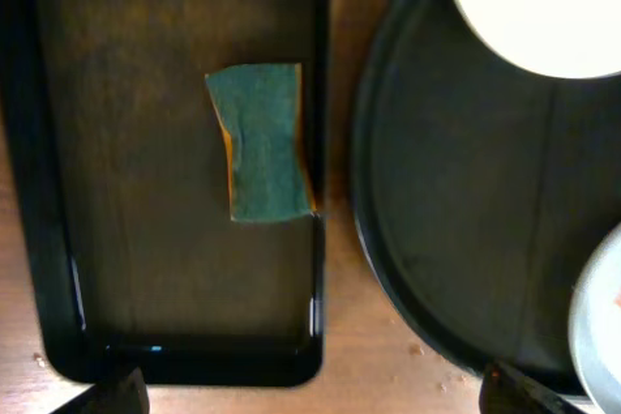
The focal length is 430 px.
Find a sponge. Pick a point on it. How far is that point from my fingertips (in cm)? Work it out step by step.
Where the fingertips would meet: at (312, 386), depth: about 9.5 cm
Sponge: at (261, 141), depth: about 26.4 cm
Forward = object depth - fingertip depth = 26.4 - 9.5 = 16.9 cm
Right of the fingertips: about -3.4 cm
Down from the fingertips: about -9.3 cm
Straight-line distance = sqrt(forward^2 + right^2 + down^2) = sqrt(16.9^2 + (-3.4)^2 + (-9.3)^2) = 19.6 cm
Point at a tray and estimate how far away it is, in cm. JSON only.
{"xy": [472, 197], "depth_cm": 29.6}
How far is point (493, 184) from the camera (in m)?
0.293
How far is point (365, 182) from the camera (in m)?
0.291
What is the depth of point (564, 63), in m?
0.262
